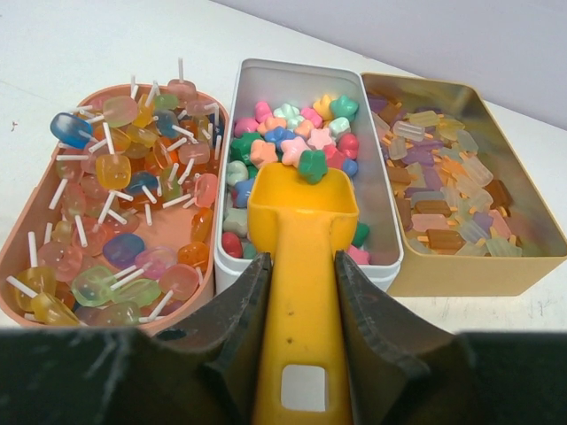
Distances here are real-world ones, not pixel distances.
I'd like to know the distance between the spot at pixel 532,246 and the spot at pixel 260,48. 0.336m
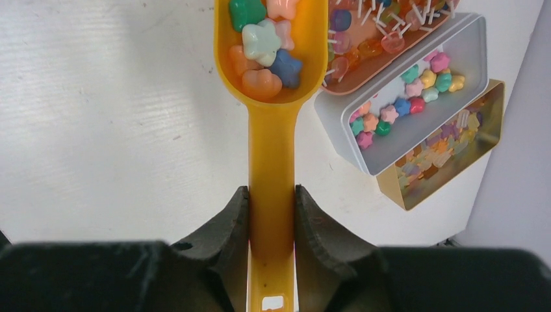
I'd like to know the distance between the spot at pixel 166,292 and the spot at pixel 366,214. 0.446m
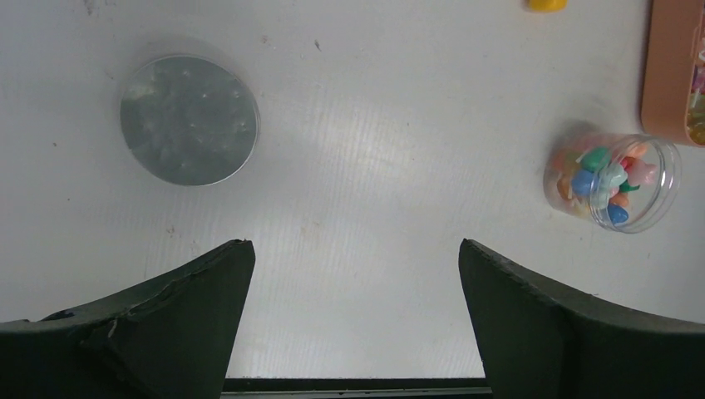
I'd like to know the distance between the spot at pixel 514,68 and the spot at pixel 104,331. 0.321m
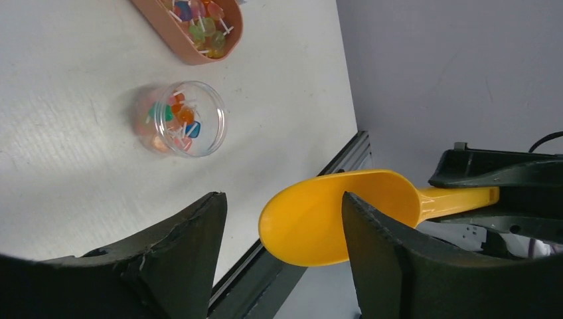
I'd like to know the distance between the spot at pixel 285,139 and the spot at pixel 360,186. 0.348m
